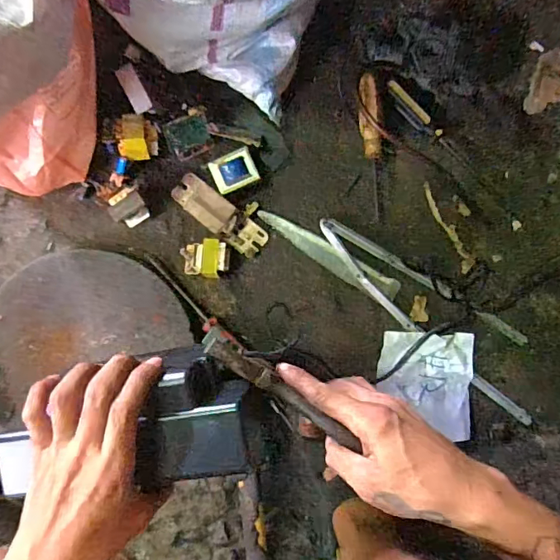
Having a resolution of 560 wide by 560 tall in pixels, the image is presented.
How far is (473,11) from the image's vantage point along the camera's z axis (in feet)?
1.725

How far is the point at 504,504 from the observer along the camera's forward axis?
0.984ft

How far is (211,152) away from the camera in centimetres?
58.5

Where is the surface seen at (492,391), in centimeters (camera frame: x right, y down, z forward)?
(25.3, 13.3, 56.1)

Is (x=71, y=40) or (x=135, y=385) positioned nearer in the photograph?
(x=135, y=385)

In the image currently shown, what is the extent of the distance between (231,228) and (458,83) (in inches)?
12.01

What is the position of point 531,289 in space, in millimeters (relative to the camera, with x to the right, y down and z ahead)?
(299, 12, 557)

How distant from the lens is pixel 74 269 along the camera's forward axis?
1.828 feet

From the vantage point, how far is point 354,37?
52.7cm

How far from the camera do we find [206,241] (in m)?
0.551

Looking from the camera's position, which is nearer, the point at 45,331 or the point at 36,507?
the point at 36,507

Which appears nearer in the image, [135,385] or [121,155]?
[135,385]

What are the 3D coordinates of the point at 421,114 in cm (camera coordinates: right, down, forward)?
(16.1, -18.9, 53.4)

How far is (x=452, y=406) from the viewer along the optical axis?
0.562 m

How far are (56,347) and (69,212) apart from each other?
0.165 meters

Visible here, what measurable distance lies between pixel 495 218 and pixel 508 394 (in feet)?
0.694

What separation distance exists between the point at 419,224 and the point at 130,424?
1.301 ft

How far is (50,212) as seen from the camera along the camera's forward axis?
586 mm

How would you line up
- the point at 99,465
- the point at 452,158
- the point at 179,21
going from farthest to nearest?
the point at 452,158
the point at 179,21
the point at 99,465

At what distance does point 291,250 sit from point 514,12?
368 mm

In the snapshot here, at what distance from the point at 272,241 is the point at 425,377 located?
0.800 ft

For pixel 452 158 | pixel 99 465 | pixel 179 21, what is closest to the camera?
pixel 99 465

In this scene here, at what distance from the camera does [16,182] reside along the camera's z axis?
526mm
